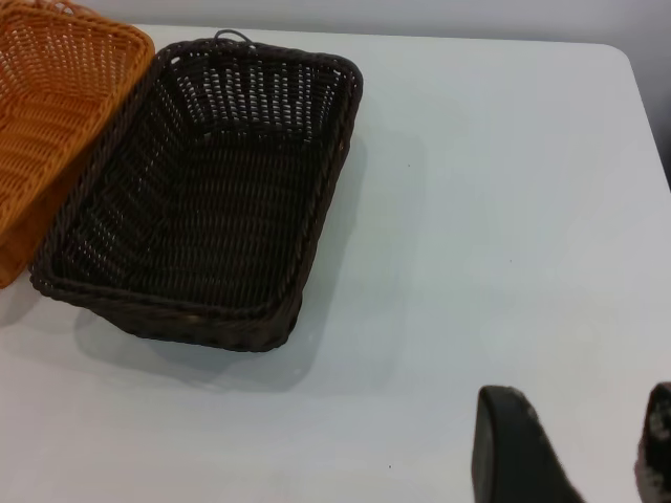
distance camera the spot at (355, 184)
Reply in plain English.
Answer: Looking through the camera, the spot at (355, 184) is about 0.624 meters away.
What is the Euclidean distance between the spot at (76, 478) and the spot at (156, 217)? Reply in plain English.
Answer: The Euclidean distance from the spot at (76, 478) to the spot at (156, 217) measures 0.232 meters.
At what distance from the camera does the spot at (76, 478) appear? Reply in plain English.
Answer: Seen from the camera, the spot at (76, 478) lies at a depth of 0.466 meters.
In this picture, how far from the camera is the spot at (156, 411)? Reply in plain English.
Answer: In camera coordinates, the spot at (156, 411) has a depth of 0.495 meters.
dist the spot at (355, 184) to the spot at (100, 421)? Reply in plain English.
Answer: The spot at (355, 184) and the spot at (100, 421) sit about 0.311 meters from each other.
How far is the spot at (29, 35) from where the picture was taken? Reply in plain English.
Answer: The distance between the lens and the spot at (29, 35) is 0.694 meters.
How far into the scene is the spot at (100, 421), counting from the camera? Reply in plain English.
Answer: Looking through the camera, the spot at (100, 421) is about 0.490 meters away.
distance camera the spot at (591, 147)
Reply in plain English.
Answer: The estimated depth of the spot at (591, 147) from the camera is 0.651 meters.
